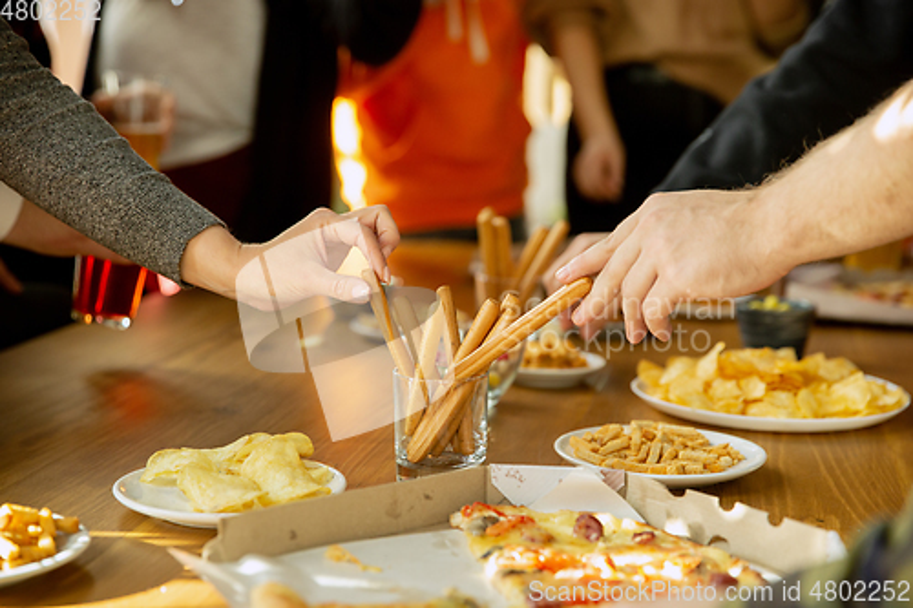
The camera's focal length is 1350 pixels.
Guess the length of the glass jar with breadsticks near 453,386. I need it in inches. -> 7.4 inches
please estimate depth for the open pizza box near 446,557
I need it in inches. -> 33.1 inches
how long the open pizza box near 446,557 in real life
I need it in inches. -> 16.3 inches
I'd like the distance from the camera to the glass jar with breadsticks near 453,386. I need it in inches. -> 37.8 inches
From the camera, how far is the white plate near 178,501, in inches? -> 36.2 inches
